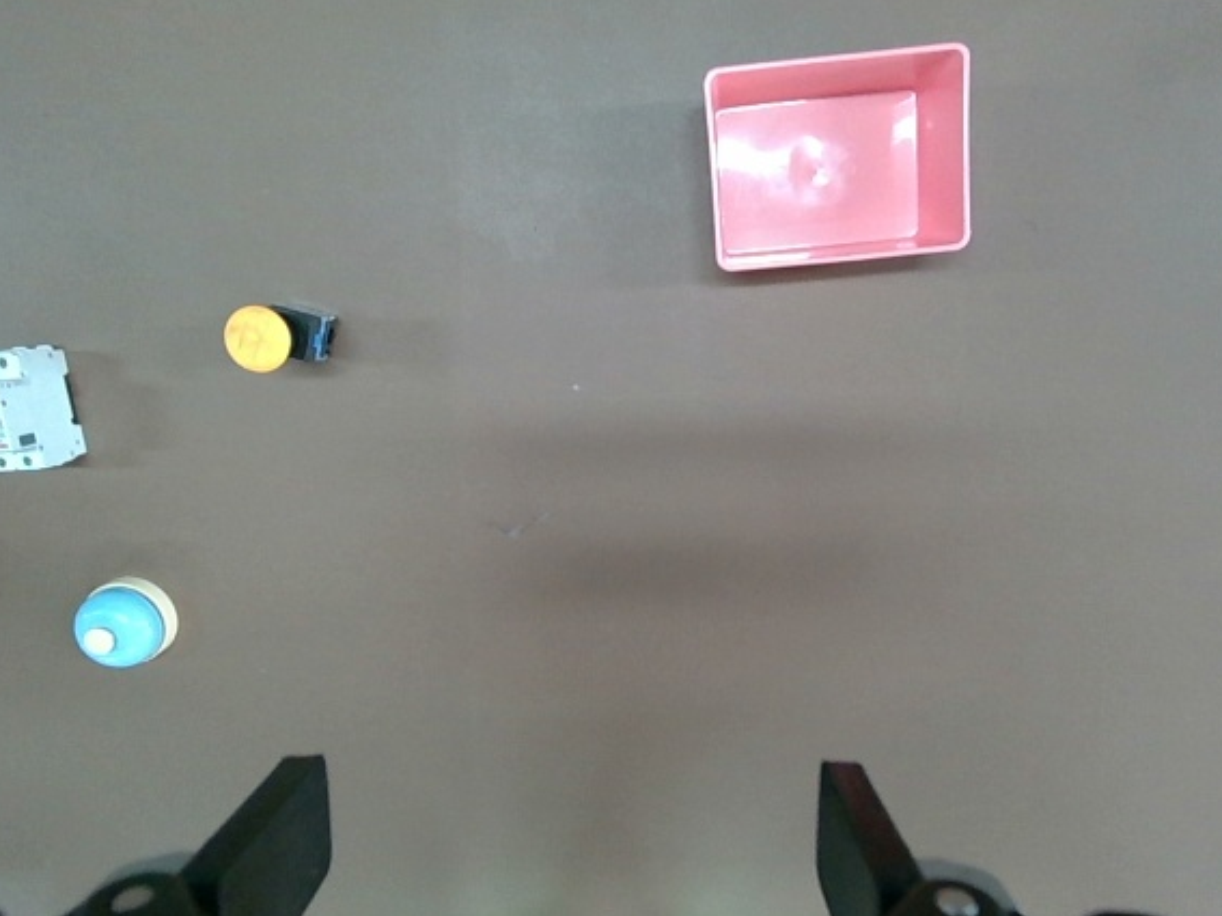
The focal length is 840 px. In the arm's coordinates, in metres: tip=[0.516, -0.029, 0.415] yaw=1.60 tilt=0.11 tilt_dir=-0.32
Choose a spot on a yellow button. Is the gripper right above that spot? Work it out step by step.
Yellow button: at (255, 330)
Going straight down, the gripper lands at: (636, 435)
Gap right in the picture: about -0.222 m
Gap up in the picture: about 0.078 m
Picture right, in the arm's axes = (cos(yaw), sin(yaw)) = (cos(1.60), sin(1.60)) = (-0.029, 1.000)
Picture up, in the arm's axes = (-sin(yaw), cos(yaw)) = (-1.000, -0.029)
Move = gap right * picture right + gap up * picture up = -0.222 * (-0.029, 1.000) + 0.078 * (-1.000, -0.029) = (-0.072, -0.224) m
Goal = tip + move = (0.516, -0.029) + (-0.072, -0.224) = (0.444, -0.253) m
Length of the move = sqrt((-0.072)^2 + (-0.224)^2) = 0.235 m
Lined up (within 0.02 m)? 0.235 >= 0.02, so no
